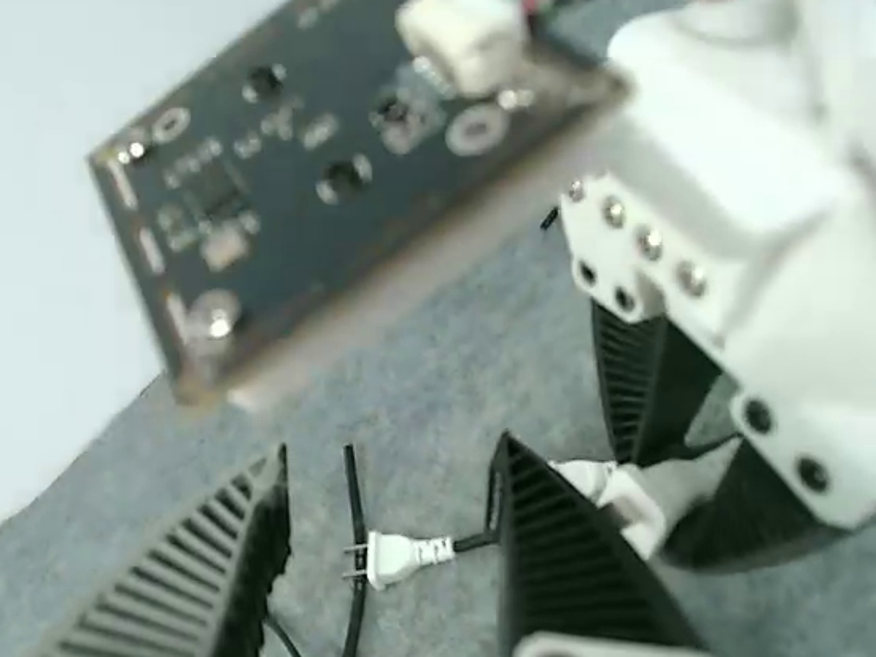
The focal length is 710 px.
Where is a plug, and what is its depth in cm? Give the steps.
Position in the image: (395, 555)
Opposite edges: (397, 581), (401, 535)
Span in pixels = √((401 - 397)² + (581 - 535)²) = 46 px
Physical span ≈ 1.9 cm
Distance from the camera = focal length · physical span / span in pixels = 710 · 1.9 / 46 = 29.3 cm
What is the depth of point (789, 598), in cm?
23.1
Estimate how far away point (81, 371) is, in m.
0.504
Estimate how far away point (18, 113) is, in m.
0.439
